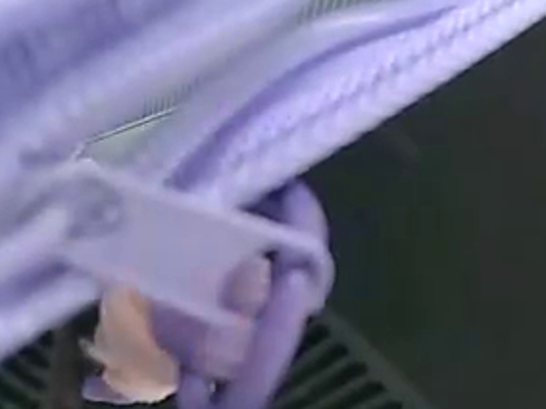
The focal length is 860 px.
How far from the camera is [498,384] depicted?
385mm

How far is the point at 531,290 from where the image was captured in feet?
1.327

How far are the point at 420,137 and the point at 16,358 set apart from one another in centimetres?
29.8

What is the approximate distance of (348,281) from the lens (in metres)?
0.351

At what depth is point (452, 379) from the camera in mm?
372

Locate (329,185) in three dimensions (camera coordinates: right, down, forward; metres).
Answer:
(0.023, -0.008, 0.352)

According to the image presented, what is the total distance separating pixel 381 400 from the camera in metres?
0.103

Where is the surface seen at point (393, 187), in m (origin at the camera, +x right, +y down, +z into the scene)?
(0.051, -0.007, 0.371)

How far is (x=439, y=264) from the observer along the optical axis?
379 millimetres

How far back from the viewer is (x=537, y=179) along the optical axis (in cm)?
42.0

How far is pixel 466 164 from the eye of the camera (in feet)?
1.306

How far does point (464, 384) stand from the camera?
375mm

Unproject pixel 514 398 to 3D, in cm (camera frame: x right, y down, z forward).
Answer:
(10.5, 8.4, 38.8)
